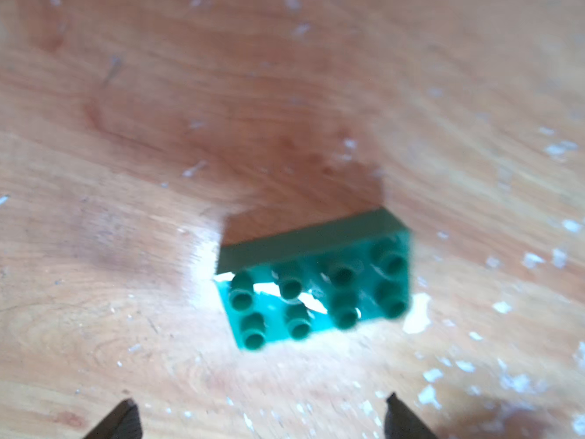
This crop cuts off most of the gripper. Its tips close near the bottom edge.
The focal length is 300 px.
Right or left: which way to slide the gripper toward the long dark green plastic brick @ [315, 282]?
Confirmed: right.
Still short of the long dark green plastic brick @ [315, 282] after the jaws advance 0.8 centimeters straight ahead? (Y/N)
Y
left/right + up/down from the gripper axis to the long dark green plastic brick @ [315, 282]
Go 1.9 centimeters to the right and 3.5 centimeters up.
